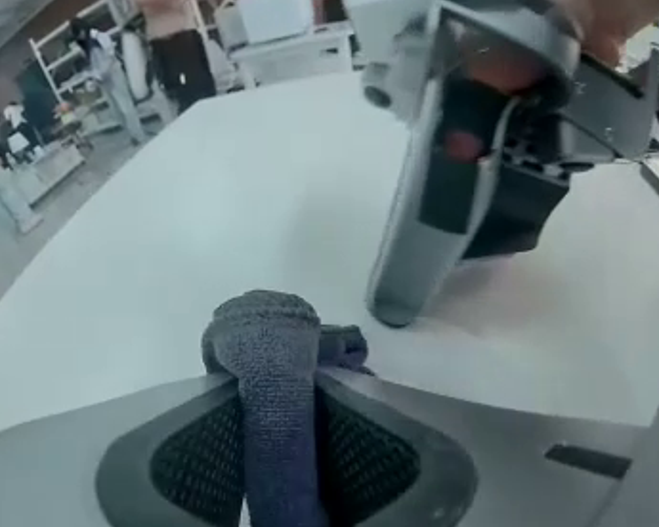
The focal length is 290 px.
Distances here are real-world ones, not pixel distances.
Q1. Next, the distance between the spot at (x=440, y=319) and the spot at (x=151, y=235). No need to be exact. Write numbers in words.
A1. Twenty-six centimetres

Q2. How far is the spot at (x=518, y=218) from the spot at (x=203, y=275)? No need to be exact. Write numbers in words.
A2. Twenty-one centimetres

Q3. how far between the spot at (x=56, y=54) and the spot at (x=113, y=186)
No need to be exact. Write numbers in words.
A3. Five hundred eighty-eight centimetres

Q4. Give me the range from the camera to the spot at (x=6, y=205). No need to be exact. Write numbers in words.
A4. One hundred seventy-two centimetres

